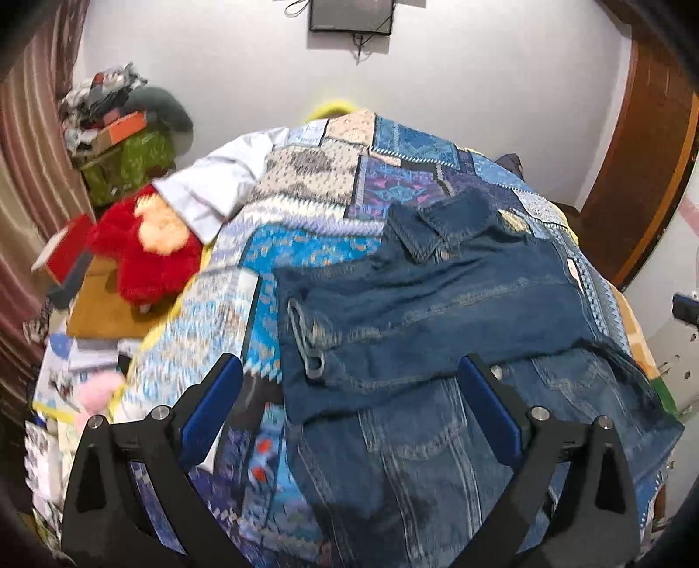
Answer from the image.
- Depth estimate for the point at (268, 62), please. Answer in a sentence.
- Along the camera's viewing axis, the point at (268, 62) is 0.999 m out.
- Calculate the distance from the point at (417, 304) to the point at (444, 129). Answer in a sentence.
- A string stretched from the point at (417, 304) to the point at (444, 129) would measure 1.462 m.
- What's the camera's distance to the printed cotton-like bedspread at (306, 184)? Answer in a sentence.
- The printed cotton-like bedspread at (306, 184) is at a depth of 0.533 m.
